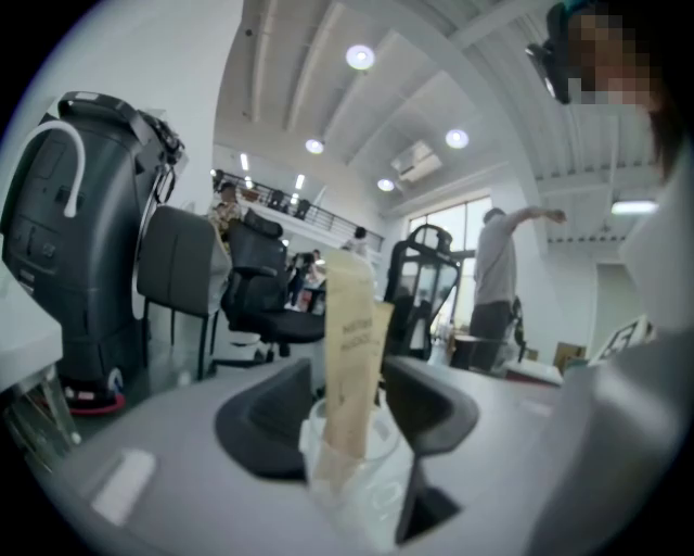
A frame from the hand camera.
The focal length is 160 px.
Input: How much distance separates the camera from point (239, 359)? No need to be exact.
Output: The camera is 78 centimeters from point (239, 359).
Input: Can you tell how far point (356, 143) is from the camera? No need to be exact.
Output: 462 centimeters, roughly.
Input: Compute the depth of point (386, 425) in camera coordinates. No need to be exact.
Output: 22 centimeters, roughly.
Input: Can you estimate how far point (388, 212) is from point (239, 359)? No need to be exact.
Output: Straight line: 635 centimeters.
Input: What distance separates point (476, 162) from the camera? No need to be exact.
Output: The camera is 326 centimeters from point (476, 162).
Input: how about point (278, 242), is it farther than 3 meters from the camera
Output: no
